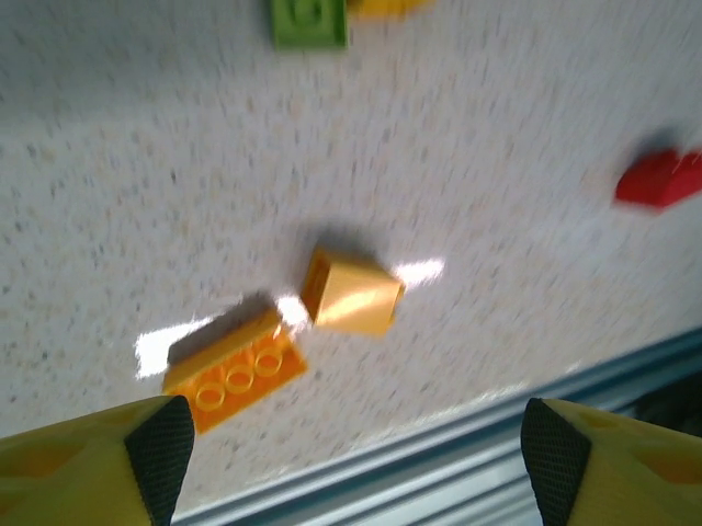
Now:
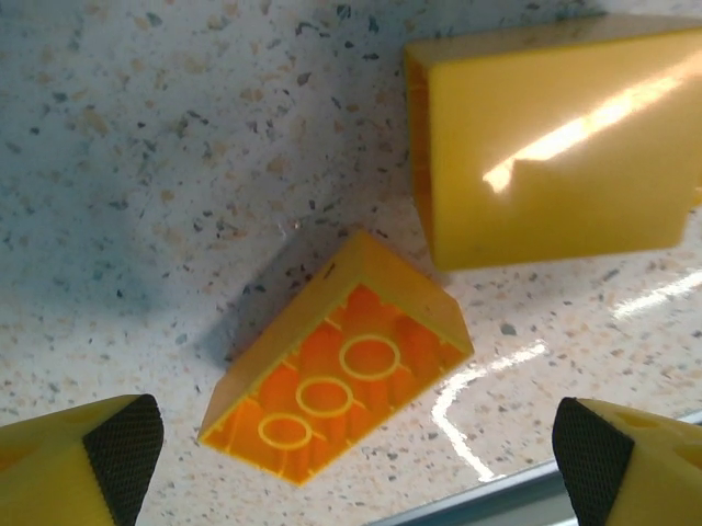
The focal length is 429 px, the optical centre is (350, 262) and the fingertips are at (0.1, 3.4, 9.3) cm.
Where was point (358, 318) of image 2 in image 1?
[267, 344]
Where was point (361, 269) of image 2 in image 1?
[275, 323]
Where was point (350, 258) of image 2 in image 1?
[271, 317]
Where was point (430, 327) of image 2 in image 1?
[298, 352]
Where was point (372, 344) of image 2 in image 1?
[270, 358]
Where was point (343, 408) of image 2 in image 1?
[246, 387]
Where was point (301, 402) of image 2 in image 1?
[228, 380]
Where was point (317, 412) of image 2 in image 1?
[232, 388]
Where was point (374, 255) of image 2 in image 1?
[281, 319]
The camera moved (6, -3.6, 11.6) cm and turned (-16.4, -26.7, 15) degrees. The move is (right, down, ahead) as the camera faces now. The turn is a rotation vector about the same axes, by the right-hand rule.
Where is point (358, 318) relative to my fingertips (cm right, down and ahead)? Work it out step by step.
Match in image 1: (267, 344)
Lens distortion: small
With the camera's turn undone = (267, 344) rotated by (16.4, 26.7, -15) degrees = (478, 212)
Disparity in x = 478 - 358 = 120 px
Pixels from centre = 478 - 350 = 128 px
Depth = (focal length · move right - pixels from centre · move ahead) / disparity = (429 · 6 - 128 · 11.6) / 120 = (2574 - 1484.8) / 120 = 1089.2 / 120 = 9.1 cm
Right of the camera = (x - centre x) · depth / focal length = (358 - 350) · 9.1 / 429 = 0.2 cm
Down from the camera = (y - centre y) · depth / focal length = (318 - 262) · 9.1 / 429 = 1.2 cm
Offset = (right, down, depth) - fingertips = (0.2, 1.2, 9.1) - (0.1, 3.4, 9.3) = (0.1, -2.2, -0.2) cm
Between the fingers? no
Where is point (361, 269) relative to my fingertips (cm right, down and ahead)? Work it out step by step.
Match in image 1: (275, 323)
Lens distortion: small
With the camera's turn undone = (275, 323) rotated by (16.4, 26.7, -15) degrees = (481, 189)
Disparity in x = 481 - 361 = 120 px
Pixels from centre = 481 - 350 = 131 px
Depth = (focal length · move right - pixels from centre · move ahead) / disparity = (429 · 6 - 131 · 11.6) / 120 = (2574 - 1519.6) / 120 = 1054.4 / 120 = 8.8 cm
Right of the camera = (x - centre x) · depth / focal length = (361 - 350) · 8.8 / 429 = 0.2 cm
Down from the camera = (y - centre y) · depth / focal length = (269 - 262) · 8.8 / 429 = 0.1 cm
Offset = (right, down, depth) - fingertips = (0.2, 0.1, 8.8) - (0.1, 3.4, 9.3) = (0.1, -3.3, -0.5) cm
Between the fingers? no
